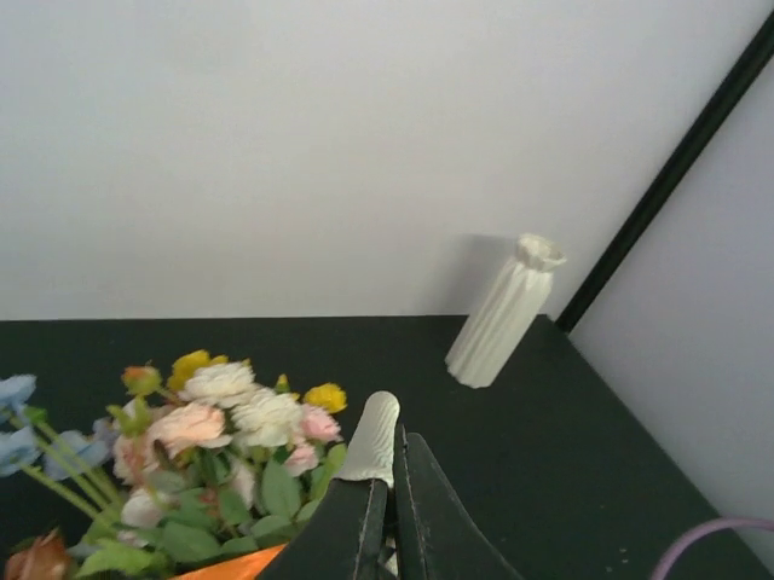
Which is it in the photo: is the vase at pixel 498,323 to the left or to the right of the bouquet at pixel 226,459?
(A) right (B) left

(A) right

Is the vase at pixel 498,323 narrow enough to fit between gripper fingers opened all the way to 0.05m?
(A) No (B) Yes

(A) No

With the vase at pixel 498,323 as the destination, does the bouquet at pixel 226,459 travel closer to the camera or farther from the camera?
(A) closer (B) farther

(B) farther

